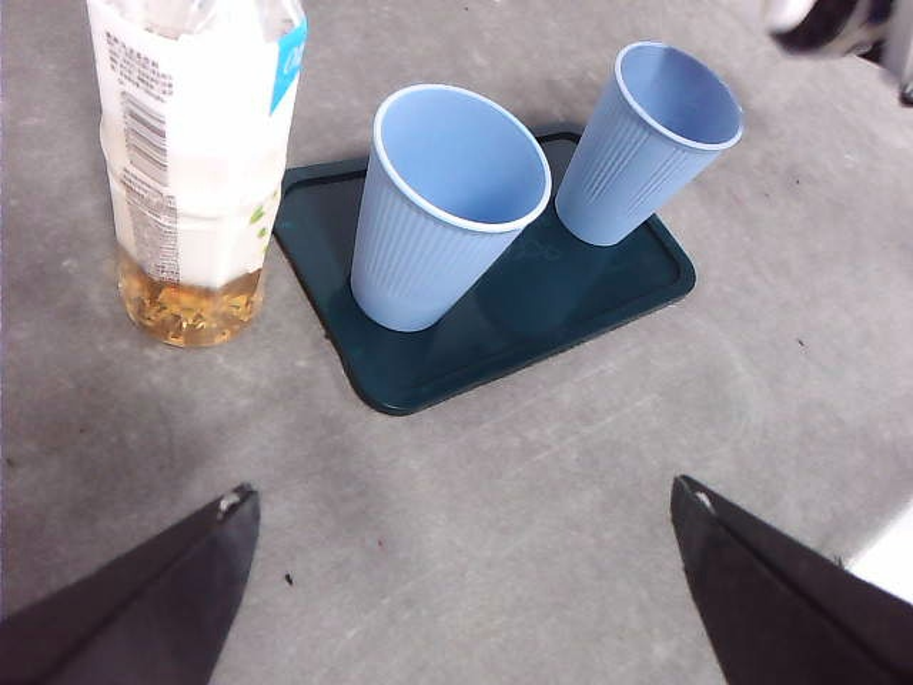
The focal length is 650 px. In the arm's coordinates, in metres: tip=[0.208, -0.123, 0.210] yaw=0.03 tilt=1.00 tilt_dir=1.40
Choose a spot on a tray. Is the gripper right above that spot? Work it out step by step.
Tray: pixel (557, 291)
Going straight down, the gripper lands at: (335, 668)
Offset right in the image ≈ 0.118 m
Offset up in the image ≈ 0.224 m
Image right, in the arm's axes = (cos(yaw), sin(yaw)) = (cos(0.03), sin(0.03)) = (1.000, 0.030)
Image up, in the arm's axes = (-sin(yaw), cos(yaw)) = (-0.030, 1.000)
Move = offset right * image right + offset up * image up = 0.118 * (1.000, 0.030) + 0.224 * (-0.030, 1.000) = (0.111, 0.228) m
New position = tip + move = (0.208, -0.123) + (0.111, 0.228) = (0.319, 0.105) m
Distance to move = sqrt(0.111^2 + 0.228^2) = 0.254 m
Lined up (within 0.02 m)? 0.254 >= 0.02, so no
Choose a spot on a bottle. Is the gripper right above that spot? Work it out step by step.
Bottle: pixel (197, 74)
Going straight down, the gripper lands at: (335, 668)
Offset right in the image ≈ -0.076 m
Offset up in the image ≈ 0.124 m
Image right, in the arm's axes = (cos(yaw), sin(yaw)) = (cos(0.03), sin(0.03)) = (1.000, 0.030)
Image up, in the arm's axes = (-sin(yaw), cos(yaw)) = (-0.030, 1.000)
Move = offset right * image right + offset up * image up = -0.076 * (1.000, 0.030) + 0.124 * (-0.030, 1.000) = (-0.080, 0.122) m
New position = tip + move = (0.208, -0.123) + (-0.080, 0.122) = (0.128, -0.001) m
Distance to move = sqrt((-0.080)^2 + 0.122^2) = 0.146 m
Lined up (within 0.02 m)? 0.146 >= 0.02, so no
